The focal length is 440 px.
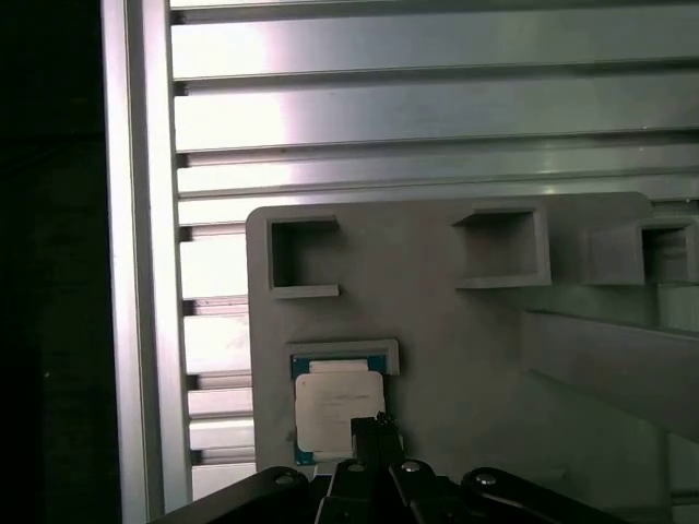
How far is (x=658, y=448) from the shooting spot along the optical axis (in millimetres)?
230

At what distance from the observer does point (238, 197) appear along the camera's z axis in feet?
0.771

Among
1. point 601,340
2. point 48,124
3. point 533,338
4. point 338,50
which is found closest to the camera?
point 601,340

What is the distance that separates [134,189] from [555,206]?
0.741ft

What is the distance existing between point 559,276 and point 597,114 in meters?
0.094

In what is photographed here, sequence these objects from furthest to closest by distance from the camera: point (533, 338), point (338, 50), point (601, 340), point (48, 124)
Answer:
point (48, 124) > point (338, 50) > point (533, 338) > point (601, 340)

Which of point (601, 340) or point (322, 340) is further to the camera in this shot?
point (322, 340)

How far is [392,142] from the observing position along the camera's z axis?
236 mm

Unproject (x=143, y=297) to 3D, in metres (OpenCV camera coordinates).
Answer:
(-0.110, 0.017, 0.232)

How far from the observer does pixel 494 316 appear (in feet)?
0.746

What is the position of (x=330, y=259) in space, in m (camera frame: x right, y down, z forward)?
(-0.009, -0.004, 0.227)

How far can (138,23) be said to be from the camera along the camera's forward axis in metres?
0.236

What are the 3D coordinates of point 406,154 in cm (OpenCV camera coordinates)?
(3.2, -6.1, 23.7)

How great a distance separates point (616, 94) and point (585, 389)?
0.554ft

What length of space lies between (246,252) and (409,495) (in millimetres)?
158

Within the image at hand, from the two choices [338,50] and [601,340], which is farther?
[338,50]

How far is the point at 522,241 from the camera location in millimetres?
204

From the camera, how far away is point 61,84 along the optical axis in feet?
3.419

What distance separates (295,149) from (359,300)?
0.293ft

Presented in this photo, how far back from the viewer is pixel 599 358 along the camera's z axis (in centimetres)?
16.3

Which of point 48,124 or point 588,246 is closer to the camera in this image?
point 588,246

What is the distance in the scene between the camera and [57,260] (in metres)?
1.032

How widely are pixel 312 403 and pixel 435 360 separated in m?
0.067
